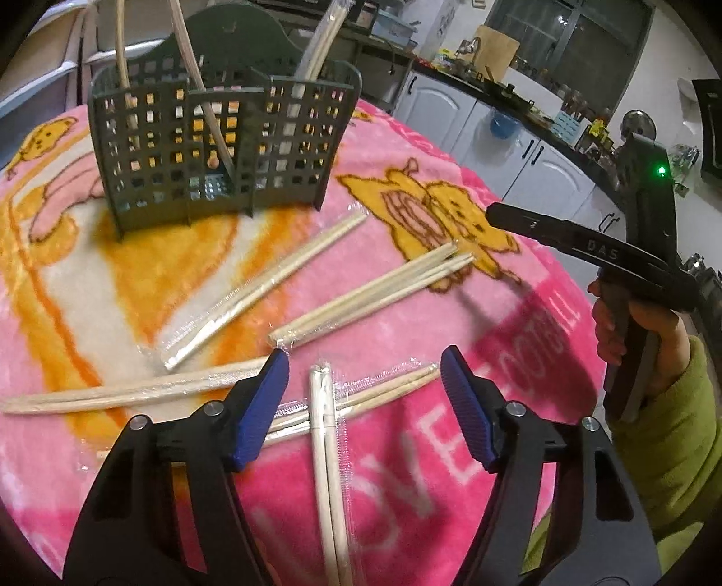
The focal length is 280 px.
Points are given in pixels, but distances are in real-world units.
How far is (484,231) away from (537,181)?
1.381 meters

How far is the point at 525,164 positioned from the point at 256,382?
1663 mm

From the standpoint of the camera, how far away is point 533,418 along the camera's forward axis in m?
0.066

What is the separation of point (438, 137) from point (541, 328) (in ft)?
5.086

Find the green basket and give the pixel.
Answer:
(217, 149)

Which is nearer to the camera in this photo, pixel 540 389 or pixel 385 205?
pixel 540 389

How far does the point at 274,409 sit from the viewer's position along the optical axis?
0.310 feet

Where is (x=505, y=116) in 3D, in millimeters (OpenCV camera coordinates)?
(751, -882, 1098)

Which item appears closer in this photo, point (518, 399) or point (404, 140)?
point (518, 399)

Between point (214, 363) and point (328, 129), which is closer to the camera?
point (214, 363)

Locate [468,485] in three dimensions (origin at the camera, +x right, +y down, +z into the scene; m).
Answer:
(0.060, 0.110, 0.117)

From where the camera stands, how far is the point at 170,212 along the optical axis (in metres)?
0.160

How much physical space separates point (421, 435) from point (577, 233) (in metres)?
0.144

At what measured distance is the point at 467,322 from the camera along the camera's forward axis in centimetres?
19.8

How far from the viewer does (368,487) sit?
0.351 ft

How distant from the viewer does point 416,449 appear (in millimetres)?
126

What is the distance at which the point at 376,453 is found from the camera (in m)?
0.119

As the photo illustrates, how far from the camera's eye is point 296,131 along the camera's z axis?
165 mm
